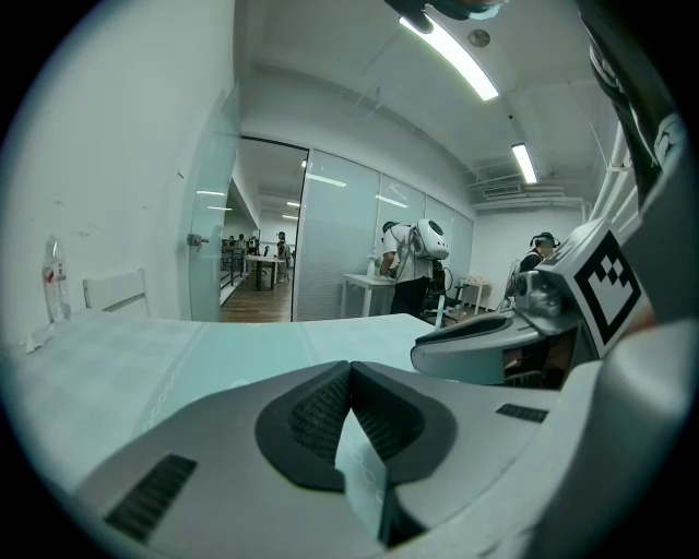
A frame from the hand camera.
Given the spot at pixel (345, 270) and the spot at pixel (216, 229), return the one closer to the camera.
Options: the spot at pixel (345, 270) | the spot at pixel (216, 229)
the spot at pixel (216, 229)
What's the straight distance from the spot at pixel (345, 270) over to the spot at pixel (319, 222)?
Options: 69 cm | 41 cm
69 cm
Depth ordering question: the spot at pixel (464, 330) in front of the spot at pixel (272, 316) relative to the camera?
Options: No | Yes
Yes
